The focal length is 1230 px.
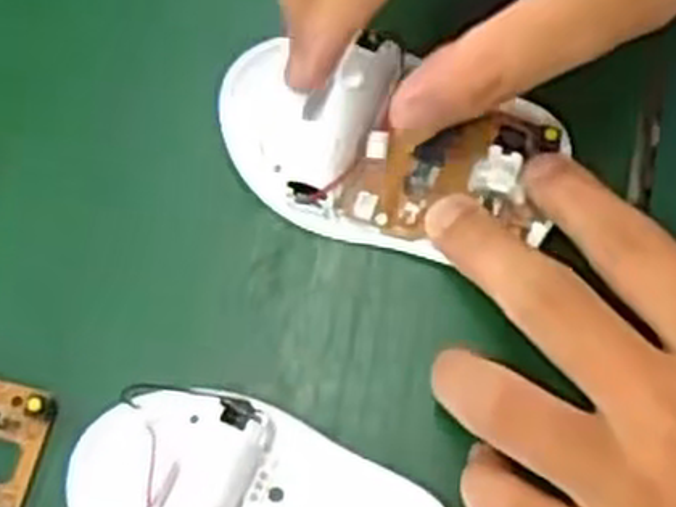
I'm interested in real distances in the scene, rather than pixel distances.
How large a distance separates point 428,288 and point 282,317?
0.134 feet

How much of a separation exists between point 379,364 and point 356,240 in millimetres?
36

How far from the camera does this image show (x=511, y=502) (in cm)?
29.2

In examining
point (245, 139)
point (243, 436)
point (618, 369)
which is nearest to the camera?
point (618, 369)

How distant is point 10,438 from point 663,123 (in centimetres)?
20.2

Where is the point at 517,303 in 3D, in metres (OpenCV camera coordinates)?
(0.044, 0.012, 0.299)

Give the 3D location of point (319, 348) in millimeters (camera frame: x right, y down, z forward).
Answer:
(-5, 26, 333)

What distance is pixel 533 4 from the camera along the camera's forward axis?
0.967 feet

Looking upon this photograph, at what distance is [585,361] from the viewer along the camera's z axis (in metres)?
0.289

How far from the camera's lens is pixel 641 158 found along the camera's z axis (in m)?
0.353

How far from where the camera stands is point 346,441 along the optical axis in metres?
0.325

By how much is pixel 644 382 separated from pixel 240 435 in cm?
10.2

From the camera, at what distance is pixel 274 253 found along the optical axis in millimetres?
342

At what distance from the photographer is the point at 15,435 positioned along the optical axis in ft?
1.072

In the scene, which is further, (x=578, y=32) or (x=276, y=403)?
(x=276, y=403)

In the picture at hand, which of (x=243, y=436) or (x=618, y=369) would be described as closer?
(x=618, y=369)

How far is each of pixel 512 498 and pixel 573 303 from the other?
4.9 centimetres

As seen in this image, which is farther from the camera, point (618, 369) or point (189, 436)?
point (189, 436)

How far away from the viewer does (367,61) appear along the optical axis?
33.8cm

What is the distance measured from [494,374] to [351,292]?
5.7 centimetres

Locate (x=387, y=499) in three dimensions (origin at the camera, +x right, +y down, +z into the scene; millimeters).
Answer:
(13, 63, 315)

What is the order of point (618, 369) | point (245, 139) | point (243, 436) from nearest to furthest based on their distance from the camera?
1. point (618, 369)
2. point (243, 436)
3. point (245, 139)

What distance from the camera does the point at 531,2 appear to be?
29.5 centimetres
